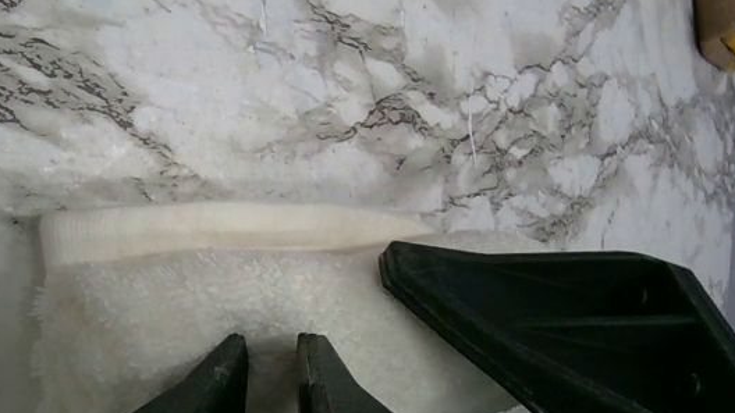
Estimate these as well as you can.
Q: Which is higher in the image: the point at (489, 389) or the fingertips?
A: the fingertips
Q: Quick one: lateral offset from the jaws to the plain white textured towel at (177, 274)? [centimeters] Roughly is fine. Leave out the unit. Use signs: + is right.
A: -2
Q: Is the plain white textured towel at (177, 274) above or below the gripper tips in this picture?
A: above
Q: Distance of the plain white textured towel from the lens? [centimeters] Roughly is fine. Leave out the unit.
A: 14
